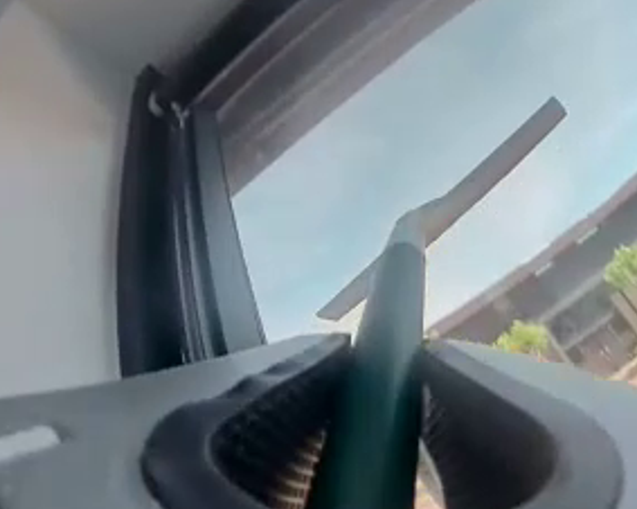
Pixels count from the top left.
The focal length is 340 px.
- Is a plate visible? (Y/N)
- N.
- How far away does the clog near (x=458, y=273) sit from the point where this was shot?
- Not found.
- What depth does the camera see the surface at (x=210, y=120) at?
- 53.8 cm.
